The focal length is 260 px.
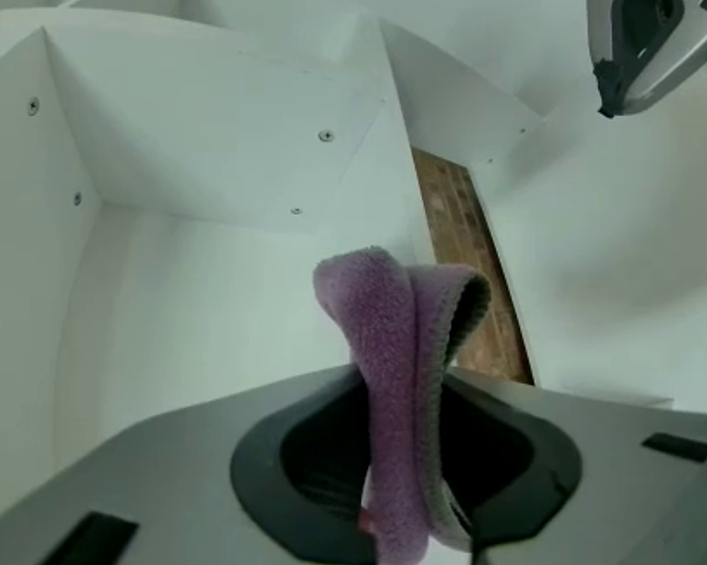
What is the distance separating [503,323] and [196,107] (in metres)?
0.69

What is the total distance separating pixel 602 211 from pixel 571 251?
11.2 cm

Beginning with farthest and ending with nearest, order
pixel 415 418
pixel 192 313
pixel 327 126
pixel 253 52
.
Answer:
pixel 192 313 > pixel 327 126 > pixel 253 52 > pixel 415 418

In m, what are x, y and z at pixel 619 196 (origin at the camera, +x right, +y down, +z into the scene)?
(0.533, -0.155, 0.340)

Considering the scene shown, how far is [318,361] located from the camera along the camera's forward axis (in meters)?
0.32

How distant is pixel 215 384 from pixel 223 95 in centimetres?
29.0

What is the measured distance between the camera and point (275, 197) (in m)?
0.31

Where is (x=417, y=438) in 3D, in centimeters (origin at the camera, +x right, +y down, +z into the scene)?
(1.9, 5.3, 8.2)

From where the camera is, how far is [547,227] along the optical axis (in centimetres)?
50.0

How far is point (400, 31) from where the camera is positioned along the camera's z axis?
32.3cm

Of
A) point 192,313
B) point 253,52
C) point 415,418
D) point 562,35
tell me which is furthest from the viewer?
point 562,35

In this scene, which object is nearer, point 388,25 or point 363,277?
point 363,277

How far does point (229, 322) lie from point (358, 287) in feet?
0.90

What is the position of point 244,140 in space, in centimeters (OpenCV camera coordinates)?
(-10.9, -13.0, 22.3)

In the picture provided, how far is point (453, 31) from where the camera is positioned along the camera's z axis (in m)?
0.45

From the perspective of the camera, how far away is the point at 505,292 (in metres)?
0.63

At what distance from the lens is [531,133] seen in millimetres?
517

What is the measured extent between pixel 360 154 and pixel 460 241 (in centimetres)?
48.8

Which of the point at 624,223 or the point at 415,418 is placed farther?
the point at 624,223

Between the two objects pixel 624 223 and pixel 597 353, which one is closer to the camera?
pixel 624 223

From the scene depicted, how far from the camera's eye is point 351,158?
0.25 m

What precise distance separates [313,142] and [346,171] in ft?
0.17

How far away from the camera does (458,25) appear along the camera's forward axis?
1.398ft
